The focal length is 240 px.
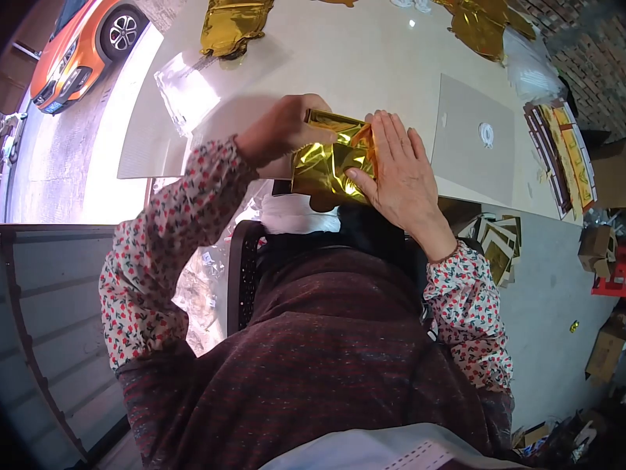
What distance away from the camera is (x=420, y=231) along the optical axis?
27.5 centimetres

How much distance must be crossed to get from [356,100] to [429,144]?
12.5cm

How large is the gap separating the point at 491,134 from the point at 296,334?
1.360ft

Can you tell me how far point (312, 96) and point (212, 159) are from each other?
139 mm

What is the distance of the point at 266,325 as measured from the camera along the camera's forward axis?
27.6 centimetres

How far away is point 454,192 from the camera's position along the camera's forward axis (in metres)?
0.293

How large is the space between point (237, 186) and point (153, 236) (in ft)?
0.342

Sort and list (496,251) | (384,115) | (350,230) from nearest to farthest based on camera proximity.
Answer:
(384,115) < (350,230) < (496,251)

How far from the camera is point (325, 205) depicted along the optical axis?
14.06 inches

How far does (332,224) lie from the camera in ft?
1.705

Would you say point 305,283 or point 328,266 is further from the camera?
point 328,266

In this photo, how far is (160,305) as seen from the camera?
0.226 metres

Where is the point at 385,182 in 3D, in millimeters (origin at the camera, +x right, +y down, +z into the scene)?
(90, -65, 283)

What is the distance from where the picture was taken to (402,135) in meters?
0.288

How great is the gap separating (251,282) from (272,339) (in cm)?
27.6

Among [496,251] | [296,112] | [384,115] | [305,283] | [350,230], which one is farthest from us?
[496,251]

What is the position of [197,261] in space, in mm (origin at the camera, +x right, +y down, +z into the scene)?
(-614, 138, 1169)

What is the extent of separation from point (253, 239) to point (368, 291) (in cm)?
27.4

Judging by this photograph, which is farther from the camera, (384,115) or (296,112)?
(384,115)

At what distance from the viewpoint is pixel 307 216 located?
49.5cm

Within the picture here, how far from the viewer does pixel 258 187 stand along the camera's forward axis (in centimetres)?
108.9

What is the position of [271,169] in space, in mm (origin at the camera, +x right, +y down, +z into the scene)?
(-54, -83, 298)

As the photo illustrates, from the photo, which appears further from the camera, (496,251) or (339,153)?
(496,251)
